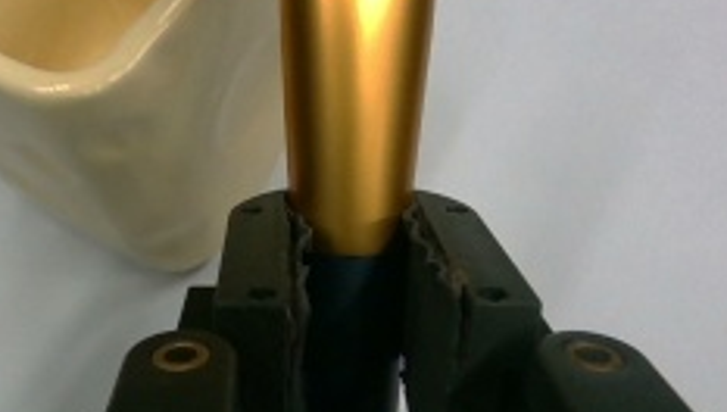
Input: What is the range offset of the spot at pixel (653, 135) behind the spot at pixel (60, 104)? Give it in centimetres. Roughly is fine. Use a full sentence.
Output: Relative to the spot at pixel (60, 104), the spot at pixel (653, 135) is further back by 13 centimetres.
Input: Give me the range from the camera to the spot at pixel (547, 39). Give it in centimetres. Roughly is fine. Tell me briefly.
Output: The depth of the spot at pixel (547, 39) is 25 centimetres.
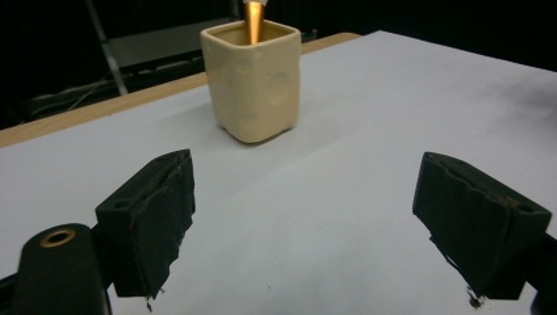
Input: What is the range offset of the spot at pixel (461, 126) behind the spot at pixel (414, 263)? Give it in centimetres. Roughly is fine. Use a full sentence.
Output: Relative to the spot at pixel (414, 263), the spot at pixel (461, 126) is further back by 14 centimetres.
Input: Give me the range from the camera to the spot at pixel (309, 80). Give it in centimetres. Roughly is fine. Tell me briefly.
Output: The depth of the spot at pixel (309, 80) is 46 centimetres.
